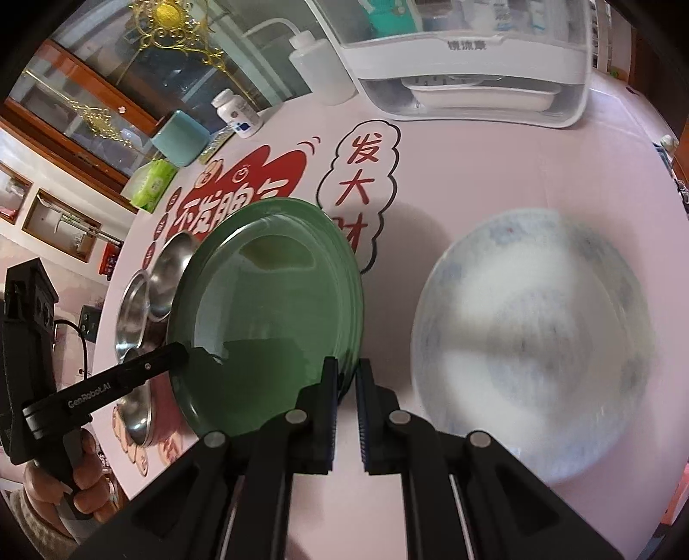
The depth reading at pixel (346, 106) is 12 in.
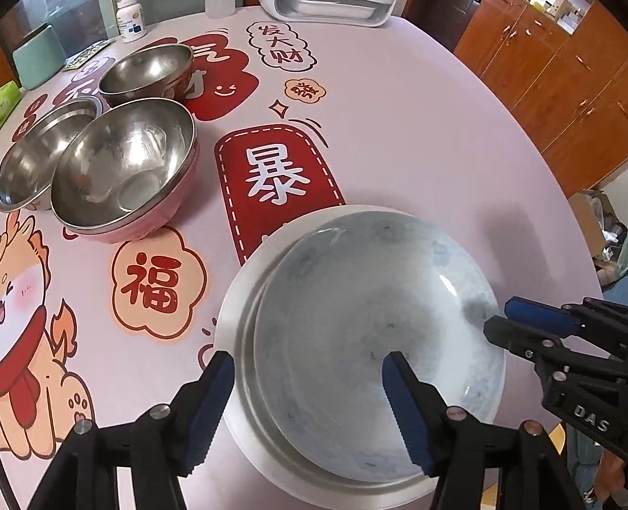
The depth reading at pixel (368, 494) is 5 in.
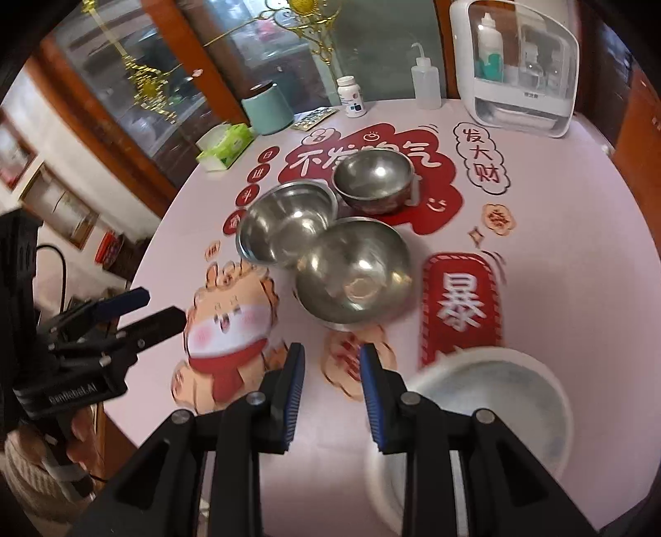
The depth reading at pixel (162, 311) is 5 in.
